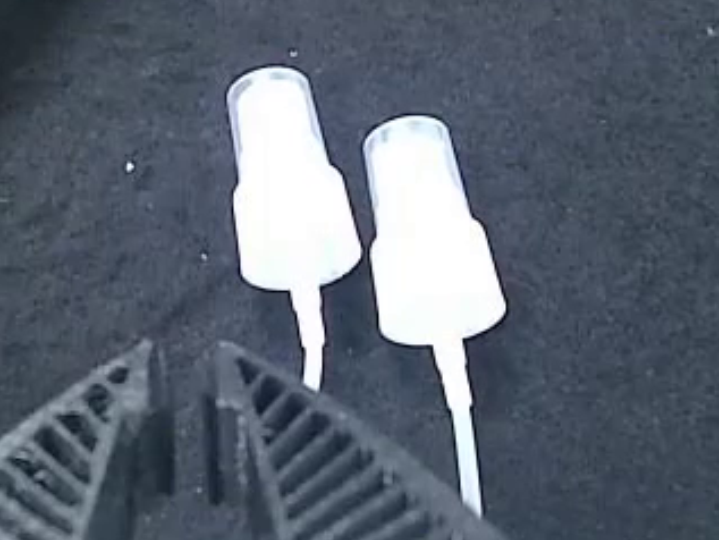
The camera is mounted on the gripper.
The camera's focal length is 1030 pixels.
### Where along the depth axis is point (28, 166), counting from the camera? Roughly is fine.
21 centimeters

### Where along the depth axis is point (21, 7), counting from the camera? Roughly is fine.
23 centimeters

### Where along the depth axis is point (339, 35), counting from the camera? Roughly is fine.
23 centimeters

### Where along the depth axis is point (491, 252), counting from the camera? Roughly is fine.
21 centimeters

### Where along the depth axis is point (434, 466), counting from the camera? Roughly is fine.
19 centimeters

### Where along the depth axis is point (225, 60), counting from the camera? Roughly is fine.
23 centimeters

